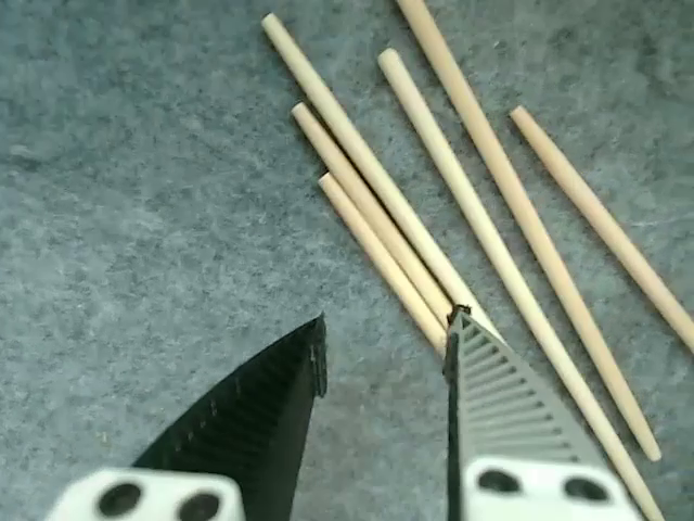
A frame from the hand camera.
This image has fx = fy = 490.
Estimate the camera's range to the loose chopsticks at <374, 179>.
A) 5.0 centimetres B) 8.4 centimetres C) 14.2 centimetres D) 2.9 centimetres
C
For this image, is the camera closer to the point at <619, 84> or not, when compared with the point at <653, 456>?
A) Yes B) No
A
Check: the point at <539, 330> nearer than 6 centimetres to camera?
A) Yes B) No
B
How far off is the point at <602, 251> from whoever took this picture?
A) 15.2 centimetres B) 9.1 centimetres
A
need distance the point at <602, 251> to the loose chopsticks at <374, 179>
A) 7.4 centimetres B) 15.5 centimetres
A
Now determine: the point at <95, 97> or the point at <13, 413>, which is farther from the camera?
A) the point at <95, 97> B) the point at <13, 413>
B
